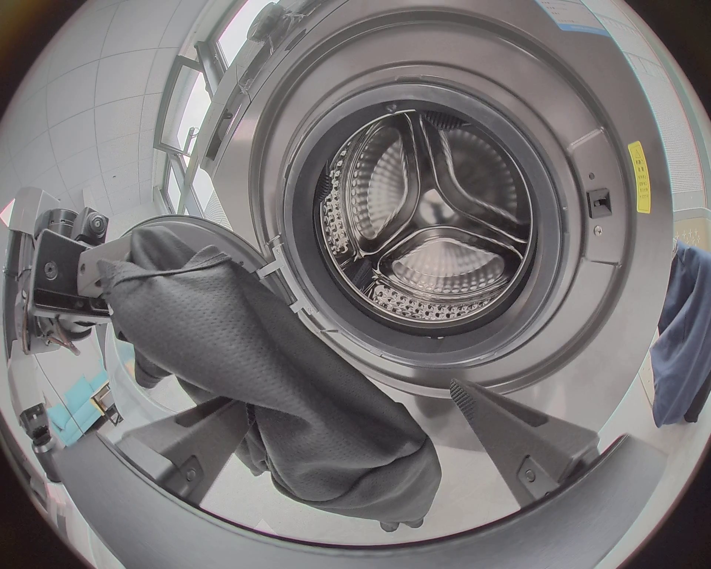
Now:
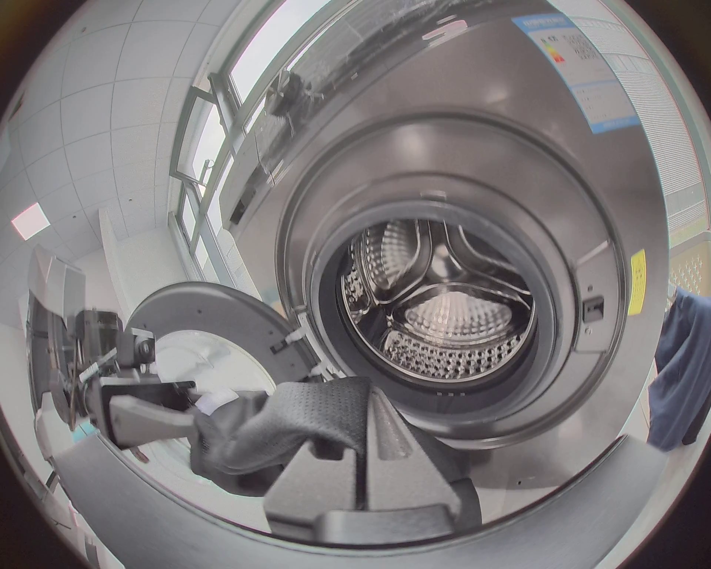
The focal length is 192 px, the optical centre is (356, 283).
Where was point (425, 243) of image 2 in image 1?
[412, 181]
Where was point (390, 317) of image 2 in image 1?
[376, 270]
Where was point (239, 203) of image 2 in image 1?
[215, 134]
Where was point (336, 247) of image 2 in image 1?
[310, 149]
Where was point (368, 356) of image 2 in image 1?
[350, 297]
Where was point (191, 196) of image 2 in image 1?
[176, 167]
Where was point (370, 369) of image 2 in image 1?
[353, 311]
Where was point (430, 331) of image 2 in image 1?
[419, 286]
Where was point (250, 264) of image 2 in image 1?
[225, 200]
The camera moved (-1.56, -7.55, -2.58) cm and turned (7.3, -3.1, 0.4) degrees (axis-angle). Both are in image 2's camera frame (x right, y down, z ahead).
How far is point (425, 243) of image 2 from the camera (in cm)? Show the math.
Same point in image 1: (412, 181)
Lens distortion: too large to triangulate
Depth by eye ≈ 44.0 cm
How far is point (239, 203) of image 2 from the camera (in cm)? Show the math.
Same point in image 1: (215, 134)
Lens distortion: too large to triangulate
Depth by eye ≈ 28.5 cm
